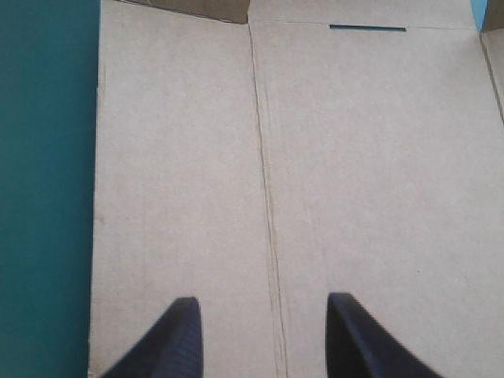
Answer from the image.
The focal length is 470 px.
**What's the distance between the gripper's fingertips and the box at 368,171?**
200 millimetres

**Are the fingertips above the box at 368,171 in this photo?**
no

